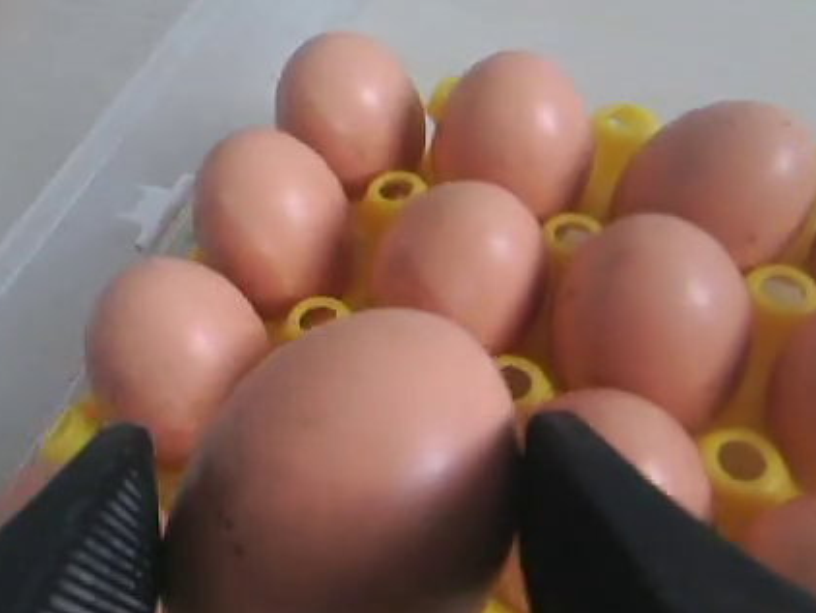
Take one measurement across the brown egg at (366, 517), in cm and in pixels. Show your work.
True size ~ 4.1 cm
Opposite edges: (172, 507), (512, 526)
Size in pixels = sqrt((512 - 172)**2 + (526 - 507)**2) = 341 px
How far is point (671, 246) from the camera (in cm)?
19.9
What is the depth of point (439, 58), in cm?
36.2
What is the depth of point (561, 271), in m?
0.220
